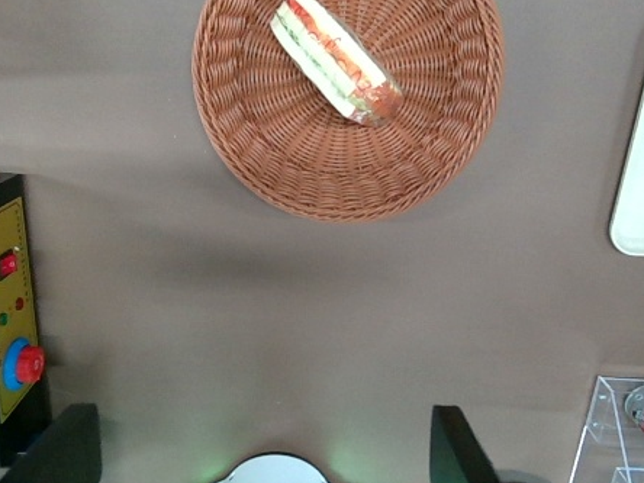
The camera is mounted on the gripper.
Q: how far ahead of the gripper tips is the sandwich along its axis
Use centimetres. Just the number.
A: 34.4
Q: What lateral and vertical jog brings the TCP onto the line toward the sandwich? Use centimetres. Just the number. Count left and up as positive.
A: -3.6, 14.9
